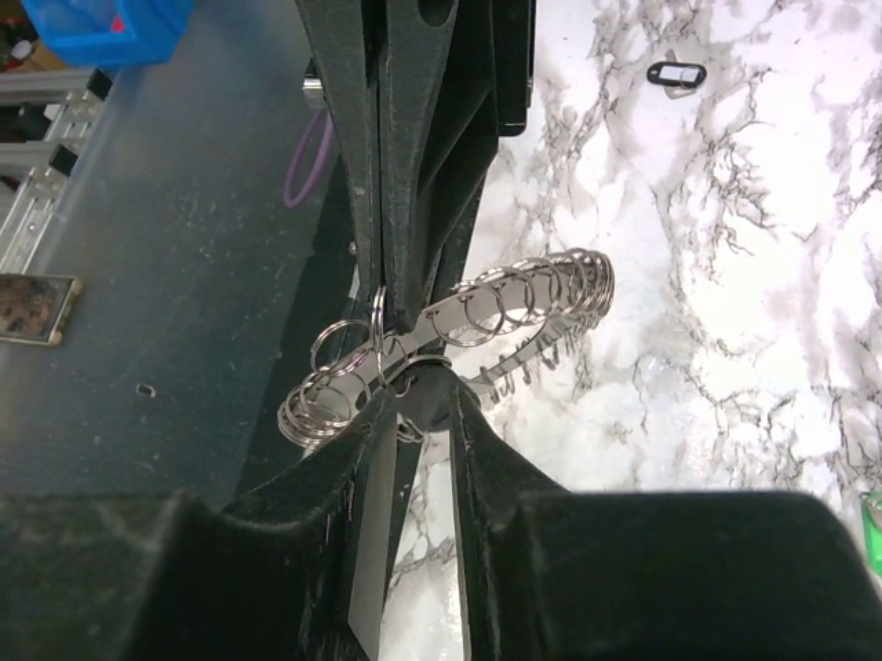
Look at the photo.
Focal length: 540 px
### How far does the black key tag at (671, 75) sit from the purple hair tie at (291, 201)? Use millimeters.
369 millimeters.

